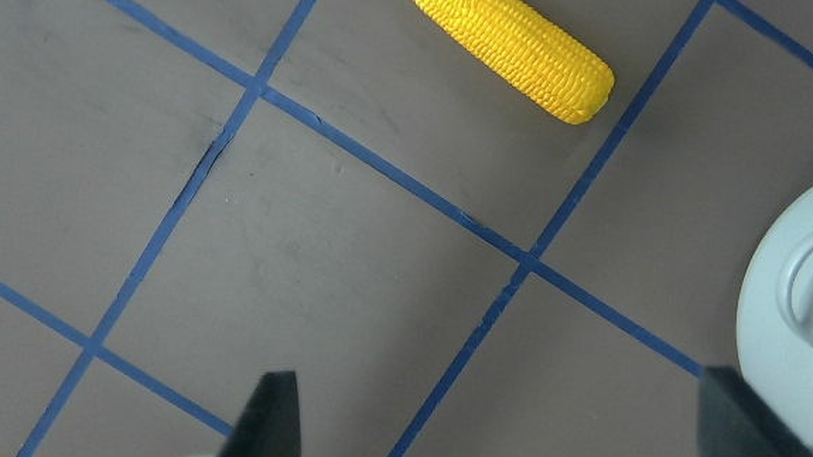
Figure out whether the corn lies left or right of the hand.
Right.
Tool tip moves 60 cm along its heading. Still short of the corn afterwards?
No.
